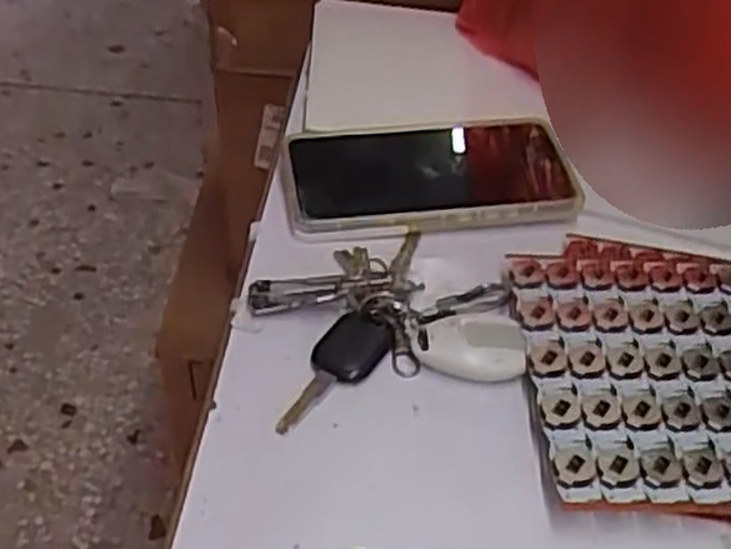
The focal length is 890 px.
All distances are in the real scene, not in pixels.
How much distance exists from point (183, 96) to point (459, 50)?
4.623 ft

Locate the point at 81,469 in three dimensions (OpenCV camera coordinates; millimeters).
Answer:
(-405, 279, 1277)

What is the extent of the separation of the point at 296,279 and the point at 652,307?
176mm

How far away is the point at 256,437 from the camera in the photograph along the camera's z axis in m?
0.382

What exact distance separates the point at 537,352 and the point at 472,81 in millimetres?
281

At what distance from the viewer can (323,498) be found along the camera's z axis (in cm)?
35.9

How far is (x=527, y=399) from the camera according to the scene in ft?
1.295

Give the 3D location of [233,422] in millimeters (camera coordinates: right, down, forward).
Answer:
(-57, 64, 387)

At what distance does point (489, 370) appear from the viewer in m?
0.407

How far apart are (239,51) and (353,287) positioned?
384 mm

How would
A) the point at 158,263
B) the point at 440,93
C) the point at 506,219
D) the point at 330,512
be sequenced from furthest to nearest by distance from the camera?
the point at 158,263 > the point at 440,93 > the point at 506,219 > the point at 330,512

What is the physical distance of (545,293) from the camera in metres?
0.436

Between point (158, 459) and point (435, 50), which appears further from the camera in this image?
point (158, 459)

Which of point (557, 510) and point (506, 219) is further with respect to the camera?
point (506, 219)

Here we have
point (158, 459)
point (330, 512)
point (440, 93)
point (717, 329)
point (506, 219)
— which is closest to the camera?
point (330, 512)

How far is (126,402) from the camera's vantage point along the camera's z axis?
136.6cm

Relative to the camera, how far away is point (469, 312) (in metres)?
0.431

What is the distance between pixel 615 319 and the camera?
424 millimetres

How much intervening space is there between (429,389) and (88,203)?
1.483m

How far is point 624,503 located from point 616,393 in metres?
0.055

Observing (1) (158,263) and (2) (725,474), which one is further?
(1) (158,263)

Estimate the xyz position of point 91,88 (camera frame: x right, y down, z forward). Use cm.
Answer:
(-62.1, -42.3, 206.0)

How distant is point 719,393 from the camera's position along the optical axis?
0.391 metres
